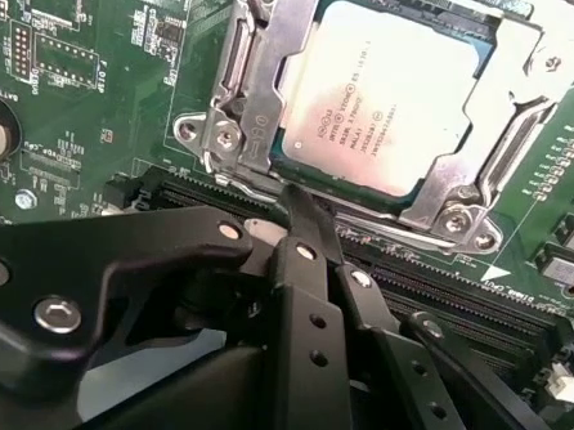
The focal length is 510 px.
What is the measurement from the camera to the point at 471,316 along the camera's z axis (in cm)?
16.7

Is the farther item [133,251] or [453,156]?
[453,156]

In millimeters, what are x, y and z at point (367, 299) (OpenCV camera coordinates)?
(19, 20, 121)

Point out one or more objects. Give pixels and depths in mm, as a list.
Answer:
- cpu (390, 98): 132 mm
- motherboard (76, 81): 154 mm
- socket (243, 67): 137 mm

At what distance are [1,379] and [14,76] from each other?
0.396ft

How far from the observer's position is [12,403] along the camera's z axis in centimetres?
6.6

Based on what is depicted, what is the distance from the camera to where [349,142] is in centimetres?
14.0

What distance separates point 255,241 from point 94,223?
0.142 ft

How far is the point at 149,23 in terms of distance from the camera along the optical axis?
14.2 cm

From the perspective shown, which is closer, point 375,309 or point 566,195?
point 375,309

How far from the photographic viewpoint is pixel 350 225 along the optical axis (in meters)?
0.16

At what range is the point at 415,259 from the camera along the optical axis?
16.3 cm

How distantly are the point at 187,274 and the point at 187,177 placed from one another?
2.49 inches

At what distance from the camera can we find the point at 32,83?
15.7 centimetres

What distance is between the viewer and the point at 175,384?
75 mm

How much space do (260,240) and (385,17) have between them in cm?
6.1

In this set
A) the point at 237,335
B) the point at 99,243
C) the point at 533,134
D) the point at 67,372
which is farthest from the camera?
the point at 533,134

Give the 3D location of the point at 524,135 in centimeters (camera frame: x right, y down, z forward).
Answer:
(6.1, -2.0, 13.5)
